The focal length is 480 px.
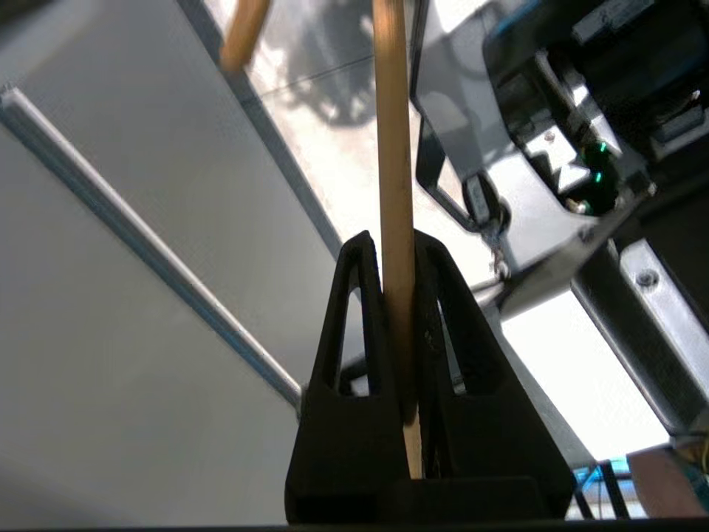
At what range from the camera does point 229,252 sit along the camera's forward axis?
61.4cm

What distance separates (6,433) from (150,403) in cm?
12.6

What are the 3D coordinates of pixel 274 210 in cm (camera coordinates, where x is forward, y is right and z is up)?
(77.6, -13.0, 8.8)

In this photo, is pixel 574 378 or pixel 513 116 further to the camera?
pixel 513 116

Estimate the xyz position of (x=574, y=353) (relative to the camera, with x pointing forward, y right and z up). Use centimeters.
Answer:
(31.3, 14.3, -5.7)

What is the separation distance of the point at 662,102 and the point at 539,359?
0.430 metres

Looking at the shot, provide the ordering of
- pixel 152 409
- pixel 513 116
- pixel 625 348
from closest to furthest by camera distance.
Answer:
pixel 625 348 → pixel 152 409 → pixel 513 116

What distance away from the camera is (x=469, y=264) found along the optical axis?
1067mm

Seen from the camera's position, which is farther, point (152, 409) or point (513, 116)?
point (513, 116)

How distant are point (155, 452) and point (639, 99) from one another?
0.641 m

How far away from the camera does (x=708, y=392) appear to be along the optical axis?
0.300 metres

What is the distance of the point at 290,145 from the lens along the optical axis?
0.897 meters

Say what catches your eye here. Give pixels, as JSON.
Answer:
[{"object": "wooden chopsticks", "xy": [395, 184]}]

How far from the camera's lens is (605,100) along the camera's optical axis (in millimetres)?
570

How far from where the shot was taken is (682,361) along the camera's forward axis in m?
0.294

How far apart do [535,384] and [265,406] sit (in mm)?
369

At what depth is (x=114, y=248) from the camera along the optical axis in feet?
1.428

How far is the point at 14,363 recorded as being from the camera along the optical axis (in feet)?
1.071
